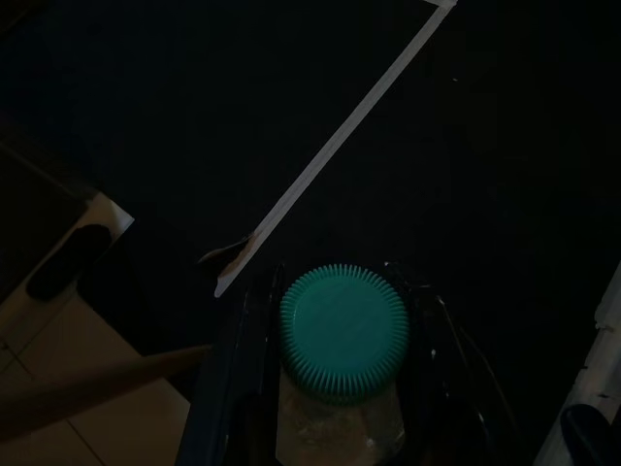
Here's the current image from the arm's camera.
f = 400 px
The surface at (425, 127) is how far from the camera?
I'd say 0.947 m.
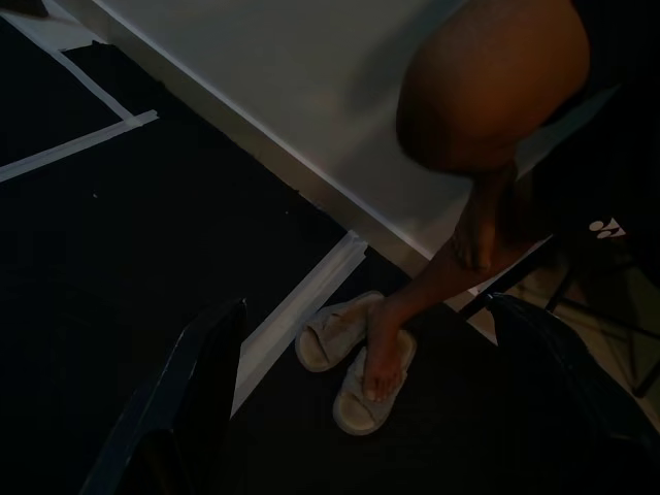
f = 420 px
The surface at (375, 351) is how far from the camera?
I'd say 0.919 m.
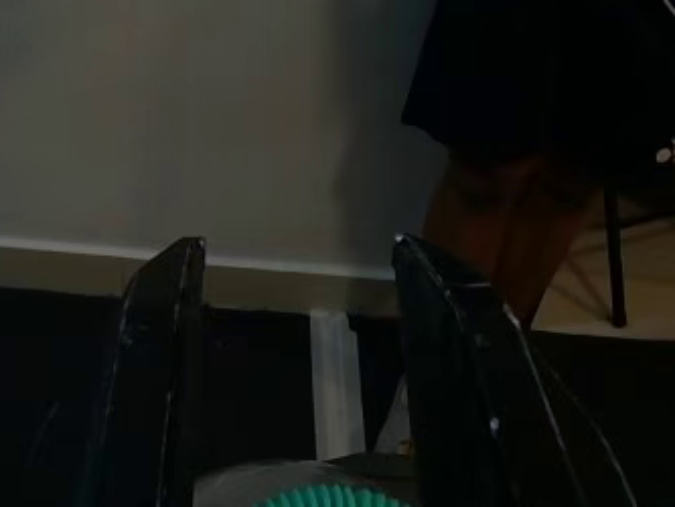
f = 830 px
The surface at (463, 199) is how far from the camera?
I'd say 1.112 m.
